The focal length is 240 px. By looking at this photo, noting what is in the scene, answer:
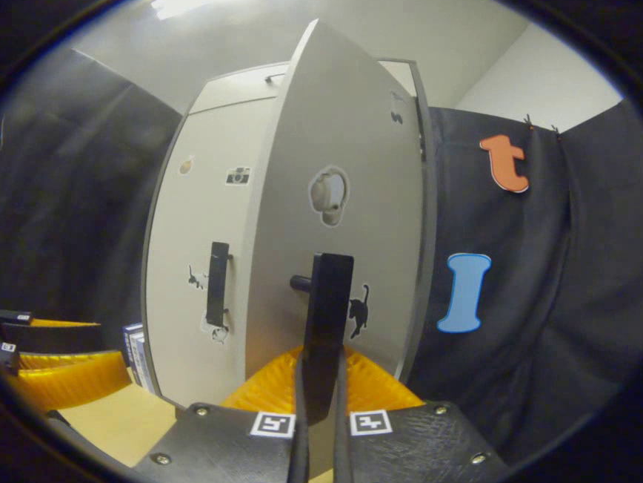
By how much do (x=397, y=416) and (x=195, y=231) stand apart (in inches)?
16.85

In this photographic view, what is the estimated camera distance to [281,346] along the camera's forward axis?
0.501ft

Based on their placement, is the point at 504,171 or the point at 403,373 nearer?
the point at 403,373

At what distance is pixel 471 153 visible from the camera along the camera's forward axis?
709mm

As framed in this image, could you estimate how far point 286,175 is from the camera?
0.17m

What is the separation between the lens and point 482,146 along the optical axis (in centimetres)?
69.1

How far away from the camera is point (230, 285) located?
0.36 m

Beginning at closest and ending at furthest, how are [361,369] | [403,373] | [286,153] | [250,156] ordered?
[361,369] → [286,153] → [403,373] → [250,156]

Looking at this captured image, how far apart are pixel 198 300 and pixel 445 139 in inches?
38.58

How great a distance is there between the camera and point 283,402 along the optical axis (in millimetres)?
77

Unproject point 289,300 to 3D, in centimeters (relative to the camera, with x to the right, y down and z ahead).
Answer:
(-2.3, 4.6, 16.0)

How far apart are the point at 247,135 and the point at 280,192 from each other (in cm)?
32.3

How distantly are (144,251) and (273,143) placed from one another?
0.43m

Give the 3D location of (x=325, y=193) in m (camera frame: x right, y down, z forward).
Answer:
(0.003, -0.044, 0.186)

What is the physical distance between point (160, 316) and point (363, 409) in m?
0.49

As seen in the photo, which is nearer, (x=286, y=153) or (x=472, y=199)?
(x=286, y=153)

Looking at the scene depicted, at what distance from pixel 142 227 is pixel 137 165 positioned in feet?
1.03

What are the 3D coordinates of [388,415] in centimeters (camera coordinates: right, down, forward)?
(2.4, 7.0, 6.1)

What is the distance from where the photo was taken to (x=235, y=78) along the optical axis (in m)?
0.44

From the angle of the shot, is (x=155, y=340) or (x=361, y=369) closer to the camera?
(x=361, y=369)

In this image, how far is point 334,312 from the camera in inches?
4.99

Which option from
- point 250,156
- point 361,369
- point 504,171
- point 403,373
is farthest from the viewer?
point 504,171

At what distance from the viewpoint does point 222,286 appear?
1.090ft
